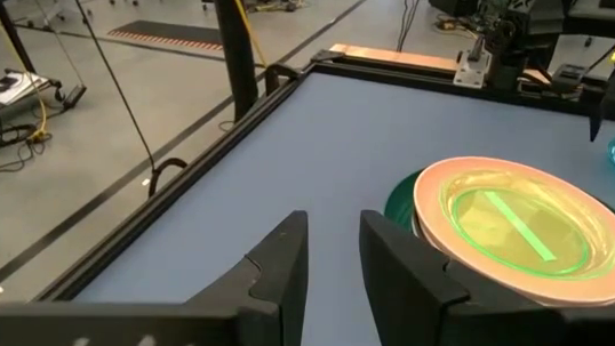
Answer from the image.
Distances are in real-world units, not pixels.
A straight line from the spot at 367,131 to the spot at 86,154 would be 201.7 centimeters long.
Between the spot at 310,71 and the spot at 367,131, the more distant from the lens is the spot at 310,71.
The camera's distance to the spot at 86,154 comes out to 208.7 centimeters.
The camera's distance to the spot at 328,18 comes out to 390.1 centimeters.
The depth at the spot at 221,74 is 283.9 centimeters.
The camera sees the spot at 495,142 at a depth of 57.8 centimeters.
